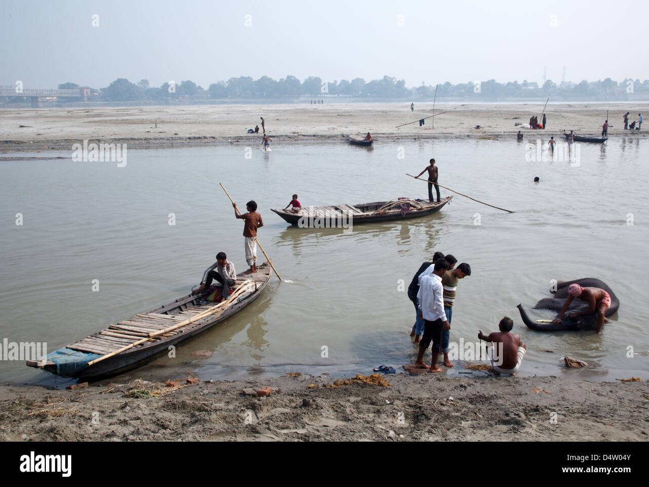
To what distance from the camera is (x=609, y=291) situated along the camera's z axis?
8883mm

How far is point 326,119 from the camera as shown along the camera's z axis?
167 ft

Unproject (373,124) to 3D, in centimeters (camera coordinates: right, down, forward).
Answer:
(471, -1139, 4715)

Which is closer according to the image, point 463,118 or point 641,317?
point 641,317

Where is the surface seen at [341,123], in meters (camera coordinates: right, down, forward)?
(1.62, -11.60, 47.62)

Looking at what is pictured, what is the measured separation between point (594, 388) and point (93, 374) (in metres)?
6.50

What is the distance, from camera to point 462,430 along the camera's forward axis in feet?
16.3

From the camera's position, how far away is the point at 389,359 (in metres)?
7.41

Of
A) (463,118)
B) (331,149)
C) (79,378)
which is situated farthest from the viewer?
(463,118)

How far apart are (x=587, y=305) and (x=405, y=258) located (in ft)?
15.9

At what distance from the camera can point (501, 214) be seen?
1658 centimetres

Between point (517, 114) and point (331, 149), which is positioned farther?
point (517, 114)

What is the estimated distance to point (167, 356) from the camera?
24.7 ft

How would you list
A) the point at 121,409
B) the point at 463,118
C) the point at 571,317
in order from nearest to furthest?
the point at 121,409 < the point at 571,317 < the point at 463,118

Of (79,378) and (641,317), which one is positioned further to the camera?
(641,317)

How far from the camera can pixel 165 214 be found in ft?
54.1

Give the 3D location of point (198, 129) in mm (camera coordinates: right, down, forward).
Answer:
(-10457, -9463, 41109)

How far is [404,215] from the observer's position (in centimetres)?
1543

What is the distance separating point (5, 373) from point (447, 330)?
20.8 feet

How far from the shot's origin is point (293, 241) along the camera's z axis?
1402 cm

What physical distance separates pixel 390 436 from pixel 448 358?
266 centimetres

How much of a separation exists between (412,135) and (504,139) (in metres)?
7.00

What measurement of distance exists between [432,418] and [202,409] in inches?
98.0
